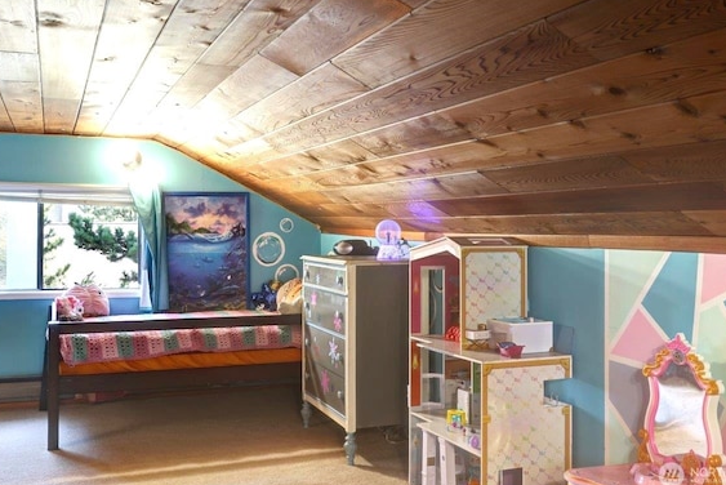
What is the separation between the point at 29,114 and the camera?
4.82m

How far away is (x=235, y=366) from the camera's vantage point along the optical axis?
5132 millimetres

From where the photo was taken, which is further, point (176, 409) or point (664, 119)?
point (176, 409)

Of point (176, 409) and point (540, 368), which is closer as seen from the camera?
point (540, 368)

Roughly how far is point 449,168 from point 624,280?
0.80 meters

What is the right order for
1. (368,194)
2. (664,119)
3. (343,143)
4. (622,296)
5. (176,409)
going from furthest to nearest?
1. (176,409)
2. (368,194)
3. (343,143)
4. (622,296)
5. (664,119)

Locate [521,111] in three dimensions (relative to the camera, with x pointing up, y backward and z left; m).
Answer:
(0.39, -2.38, -0.47)

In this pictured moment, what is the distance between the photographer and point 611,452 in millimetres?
3083

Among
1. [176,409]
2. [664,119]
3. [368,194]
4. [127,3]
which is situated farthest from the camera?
[176,409]

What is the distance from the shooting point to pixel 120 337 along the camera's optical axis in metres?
4.91

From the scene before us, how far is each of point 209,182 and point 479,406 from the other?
3.47 metres

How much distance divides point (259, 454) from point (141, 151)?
8.69 feet

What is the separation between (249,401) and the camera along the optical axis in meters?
5.80

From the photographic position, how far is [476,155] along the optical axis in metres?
2.90

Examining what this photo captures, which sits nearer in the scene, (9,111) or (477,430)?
(477,430)

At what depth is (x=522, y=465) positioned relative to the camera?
127 inches

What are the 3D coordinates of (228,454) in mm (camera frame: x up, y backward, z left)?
(-1201, -4564, 759)

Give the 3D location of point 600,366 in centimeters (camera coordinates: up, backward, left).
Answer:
(-49, -315, -93)

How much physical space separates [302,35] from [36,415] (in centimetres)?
397

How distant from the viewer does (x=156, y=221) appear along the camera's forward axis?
6.04 m

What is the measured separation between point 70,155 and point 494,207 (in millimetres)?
3762

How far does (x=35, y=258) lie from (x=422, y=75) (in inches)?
174

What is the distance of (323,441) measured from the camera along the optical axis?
4.79 m
